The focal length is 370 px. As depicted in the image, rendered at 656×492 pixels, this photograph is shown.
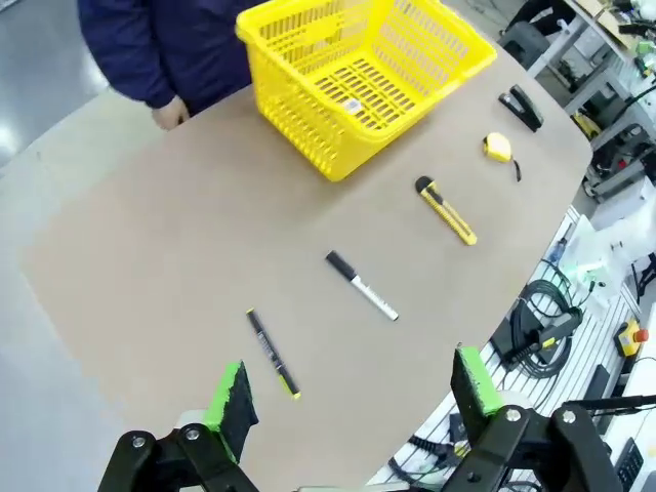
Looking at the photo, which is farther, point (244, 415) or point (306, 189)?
point (306, 189)

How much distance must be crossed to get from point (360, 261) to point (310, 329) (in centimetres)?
12.6

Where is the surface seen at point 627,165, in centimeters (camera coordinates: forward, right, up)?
(172.4, 188.0, 51.8)

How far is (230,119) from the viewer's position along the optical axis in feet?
1.887

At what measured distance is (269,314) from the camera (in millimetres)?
497

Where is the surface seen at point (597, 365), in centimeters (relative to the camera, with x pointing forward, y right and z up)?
(77.6, 73.0, -31.4)

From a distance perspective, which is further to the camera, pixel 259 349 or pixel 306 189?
pixel 306 189

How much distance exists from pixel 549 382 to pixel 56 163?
198.3cm

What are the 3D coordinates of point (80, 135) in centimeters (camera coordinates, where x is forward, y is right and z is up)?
(140.8, -114.3, 52.5)

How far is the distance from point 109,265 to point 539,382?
0.884 metres

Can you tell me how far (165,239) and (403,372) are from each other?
39.2 cm

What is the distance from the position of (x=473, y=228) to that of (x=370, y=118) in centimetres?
26.7

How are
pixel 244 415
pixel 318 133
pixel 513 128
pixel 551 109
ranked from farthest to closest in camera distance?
pixel 551 109 → pixel 513 128 → pixel 318 133 → pixel 244 415

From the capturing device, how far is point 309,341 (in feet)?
1.632

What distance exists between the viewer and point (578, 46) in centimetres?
282.6

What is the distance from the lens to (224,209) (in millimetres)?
528

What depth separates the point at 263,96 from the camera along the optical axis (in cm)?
52.1

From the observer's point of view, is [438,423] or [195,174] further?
[438,423]

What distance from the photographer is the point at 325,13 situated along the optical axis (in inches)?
20.22

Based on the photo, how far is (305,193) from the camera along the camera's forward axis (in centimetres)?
56.5

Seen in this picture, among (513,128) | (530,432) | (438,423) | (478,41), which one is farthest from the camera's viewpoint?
(513,128)

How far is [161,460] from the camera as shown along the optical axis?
0.088 meters

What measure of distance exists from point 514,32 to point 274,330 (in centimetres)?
256.8
